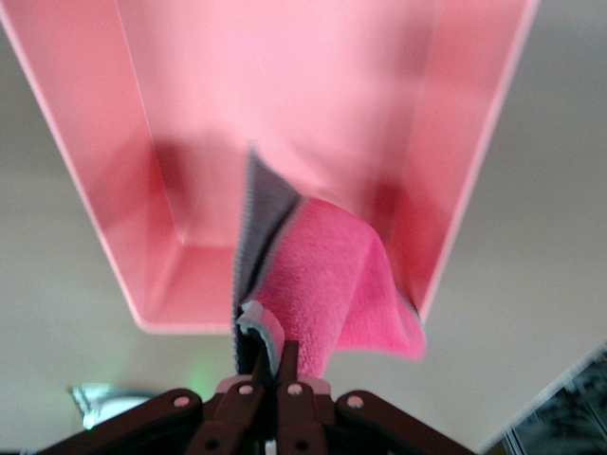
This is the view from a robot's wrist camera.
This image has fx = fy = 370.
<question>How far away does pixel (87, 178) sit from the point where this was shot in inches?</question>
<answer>About 8.9 inches.</answer>
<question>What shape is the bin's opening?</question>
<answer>Rectangular with rounded corners</answer>
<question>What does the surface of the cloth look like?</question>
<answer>It looks soft and fuzzy, like terry or microfiber.</answer>
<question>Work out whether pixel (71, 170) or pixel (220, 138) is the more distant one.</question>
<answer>Pixel (220, 138), by depth.</answer>
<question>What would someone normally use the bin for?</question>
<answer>Holding or storing things</answer>
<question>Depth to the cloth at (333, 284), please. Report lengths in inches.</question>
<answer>Maybe 7.6 inches.</answer>
